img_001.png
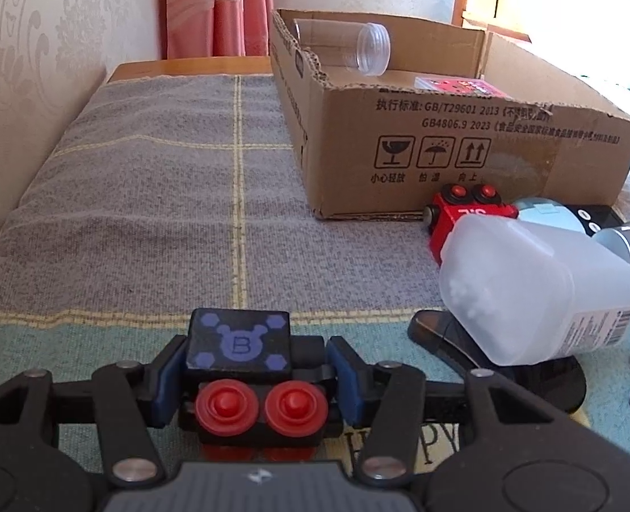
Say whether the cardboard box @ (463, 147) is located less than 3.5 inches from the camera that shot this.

no

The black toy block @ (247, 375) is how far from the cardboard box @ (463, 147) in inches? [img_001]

6.4

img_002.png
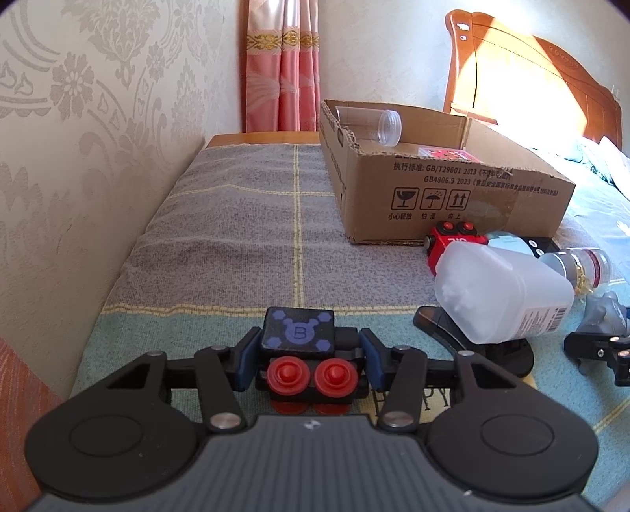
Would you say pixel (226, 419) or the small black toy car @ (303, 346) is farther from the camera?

small black toy car @ (303, 346)

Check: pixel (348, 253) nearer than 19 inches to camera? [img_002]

yes

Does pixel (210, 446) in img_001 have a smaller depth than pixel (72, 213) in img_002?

yes

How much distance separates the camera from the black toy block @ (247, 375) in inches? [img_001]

4.9

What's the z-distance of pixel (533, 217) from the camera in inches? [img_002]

9.0

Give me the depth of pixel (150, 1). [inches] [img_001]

25.2

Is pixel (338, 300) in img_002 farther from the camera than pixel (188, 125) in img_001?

no

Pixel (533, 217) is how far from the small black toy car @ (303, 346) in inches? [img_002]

10.2

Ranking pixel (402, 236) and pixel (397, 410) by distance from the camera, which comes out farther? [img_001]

pixel (402, 236)

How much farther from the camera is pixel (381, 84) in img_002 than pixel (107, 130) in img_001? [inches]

37.8

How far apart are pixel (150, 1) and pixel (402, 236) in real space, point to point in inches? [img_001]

27.9

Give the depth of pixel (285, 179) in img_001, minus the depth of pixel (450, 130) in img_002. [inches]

-5.6

